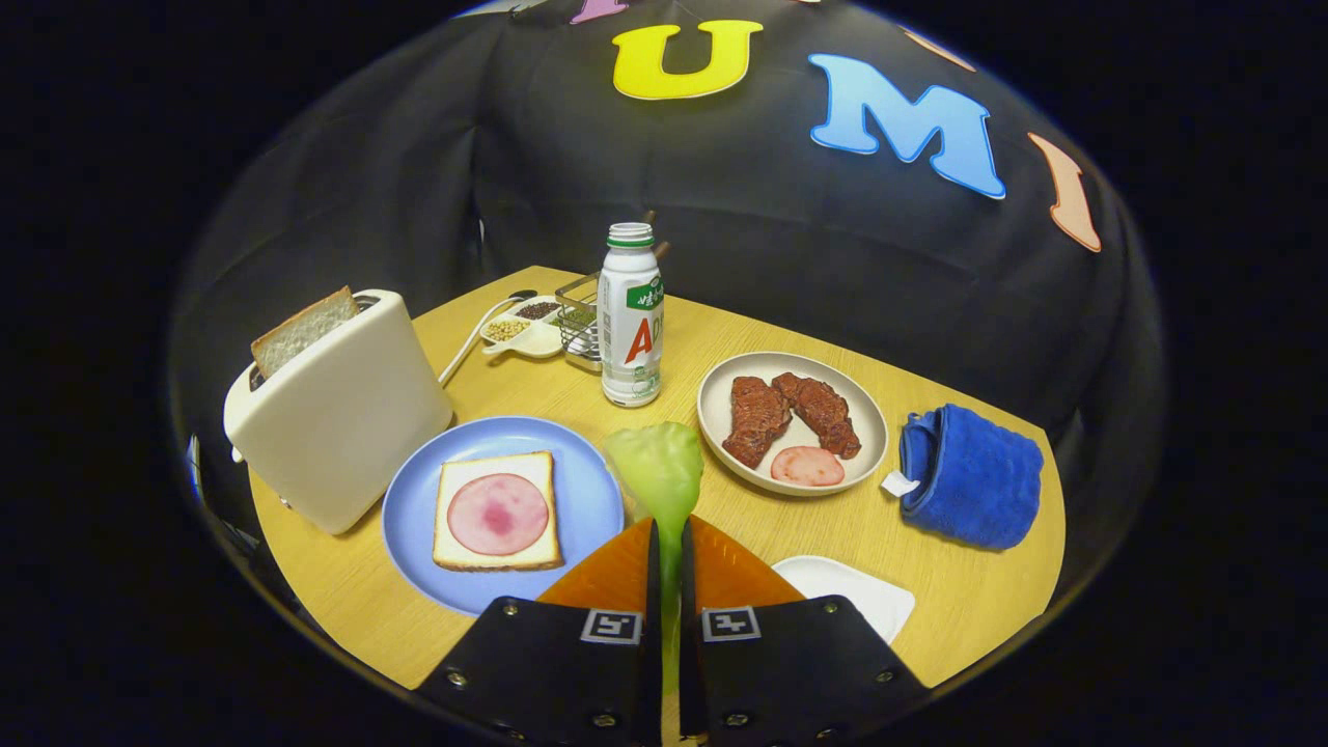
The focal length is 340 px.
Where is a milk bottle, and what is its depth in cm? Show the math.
Position in the image: (632, 322)
Edges: (597, 315), (662, 315)
Apparent size = 662 - 597 = 65 px
Physical size ≈ 6.1 cm
Depth = focal length · physical size / apparent size = 340 · 6.1 / 65 = 31.9 cm
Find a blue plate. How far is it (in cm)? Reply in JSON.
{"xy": [590, 498], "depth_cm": 24.1}
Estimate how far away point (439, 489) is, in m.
0.22
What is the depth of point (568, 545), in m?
0.21
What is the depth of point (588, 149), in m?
0.49
